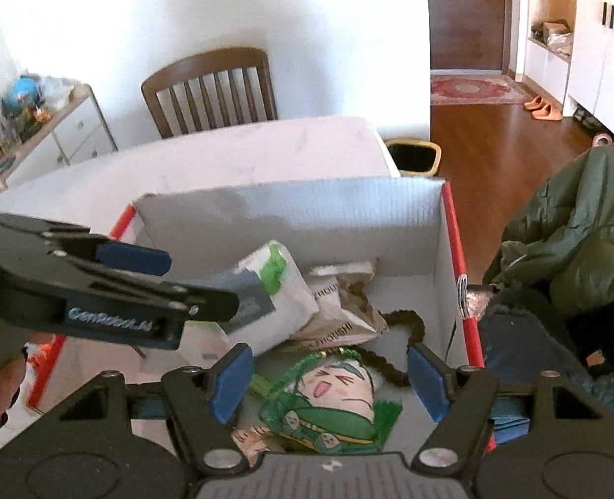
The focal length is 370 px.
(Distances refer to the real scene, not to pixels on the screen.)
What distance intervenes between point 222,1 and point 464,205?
4.174ft

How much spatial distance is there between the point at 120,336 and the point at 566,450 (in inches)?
5.81

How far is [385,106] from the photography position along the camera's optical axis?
126.9 cm

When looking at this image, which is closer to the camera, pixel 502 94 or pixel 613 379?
pixel 613 379

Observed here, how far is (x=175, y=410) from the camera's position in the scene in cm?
7.1

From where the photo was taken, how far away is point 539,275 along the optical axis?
21.75 inches

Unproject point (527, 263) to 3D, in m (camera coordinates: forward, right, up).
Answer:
(0.571, 0.392, -0.023)

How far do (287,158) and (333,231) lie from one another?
247mm

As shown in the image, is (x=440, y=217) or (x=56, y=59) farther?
(x=56, y=59)

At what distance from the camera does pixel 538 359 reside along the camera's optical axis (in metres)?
0.426

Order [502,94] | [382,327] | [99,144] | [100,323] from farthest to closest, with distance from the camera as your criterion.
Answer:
[502,94], [99,144], [382,327], [100,323]

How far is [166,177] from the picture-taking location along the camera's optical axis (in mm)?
548

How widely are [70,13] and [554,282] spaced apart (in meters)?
1.670

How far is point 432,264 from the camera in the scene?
0.317 meters

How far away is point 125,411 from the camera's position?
0.222 ft

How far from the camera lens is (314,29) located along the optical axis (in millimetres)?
1078

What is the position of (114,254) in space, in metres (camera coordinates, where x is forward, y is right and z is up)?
(0.228, -0.132, -0.002)

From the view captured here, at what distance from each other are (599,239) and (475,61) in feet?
8.844

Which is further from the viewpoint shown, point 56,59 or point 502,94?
point 502,94

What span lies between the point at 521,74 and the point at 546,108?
1.970 feet

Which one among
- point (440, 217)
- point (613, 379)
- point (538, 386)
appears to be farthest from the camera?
point (613, 379)

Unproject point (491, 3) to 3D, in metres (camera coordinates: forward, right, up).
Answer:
(2.092, 1.366, 1.912)
